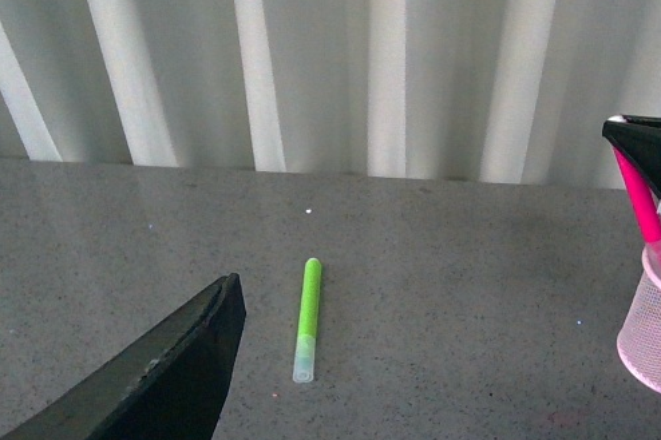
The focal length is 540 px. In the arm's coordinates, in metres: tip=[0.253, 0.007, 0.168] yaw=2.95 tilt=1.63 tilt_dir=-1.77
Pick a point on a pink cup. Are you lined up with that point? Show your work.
Pink cup: at (654, 339)
Going straight down, the gripper lands: below the image
Error right in the image ≈ 0.188 m
Error up in the image ≈ 0.224 m
Image right, in the arm's axes = (cos(yaw), sin(yaw)) = (cos(2.95), sin(2.95)) = (-0.982, 0.190)
Image up, in the arm's axes = (-sin(yaw), cos(yaw)) = (-0.190, -0.982)
Move = error right × image right + error up × image up = 0.188 × (-0.982, 0.190) + 0.224 × (-0.190, -0.982) = (-0.227, -0.184) m
Goal = tip + move = (0.253, 0.007) + (-0.227, -0.184) = (0.026, -0.177) m
Distance to move = √((-0.227)² + (-0.184)²) = 0.292 m
Lined up (within 0.02 m)? 0.292 ≥ 0.02, so no
